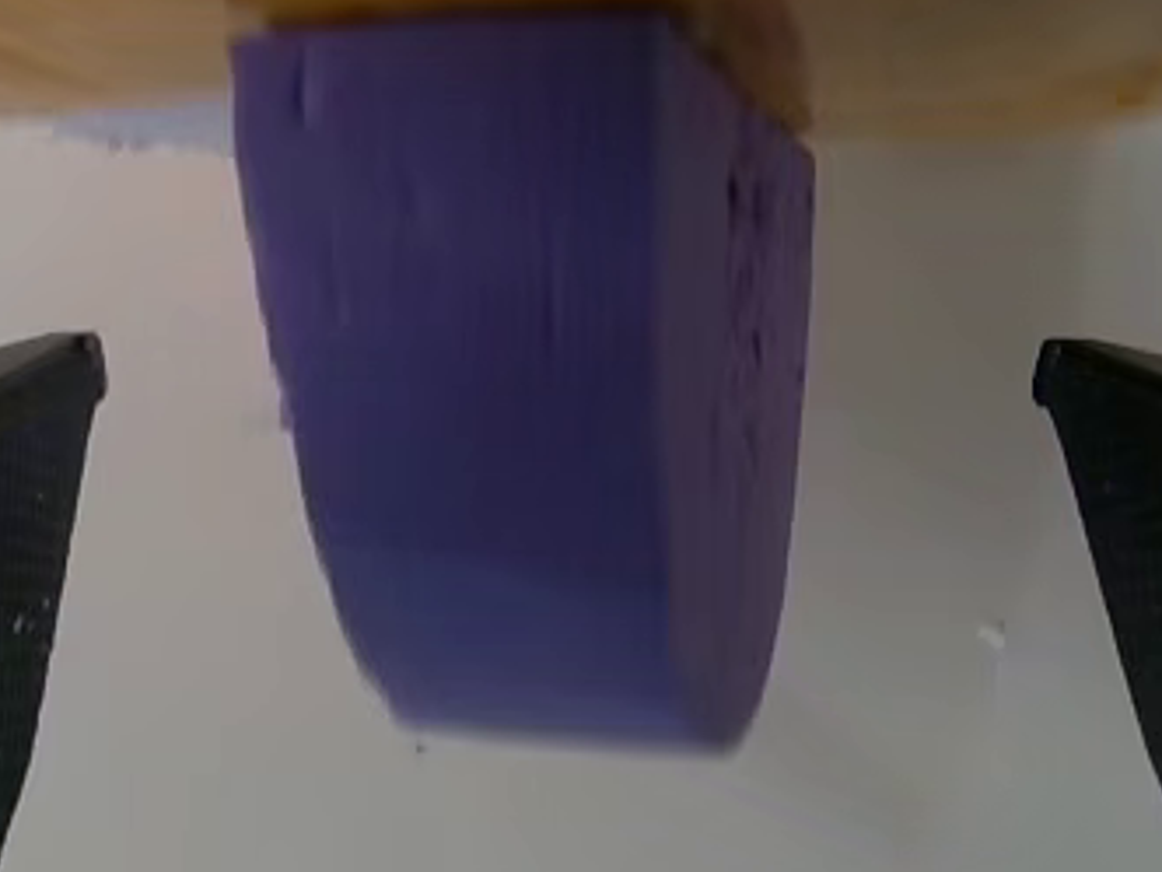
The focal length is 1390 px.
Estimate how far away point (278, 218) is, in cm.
7.3
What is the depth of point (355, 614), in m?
0.08
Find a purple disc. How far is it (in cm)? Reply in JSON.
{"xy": [533, 393], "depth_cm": 7.1}
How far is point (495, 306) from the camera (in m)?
0.07
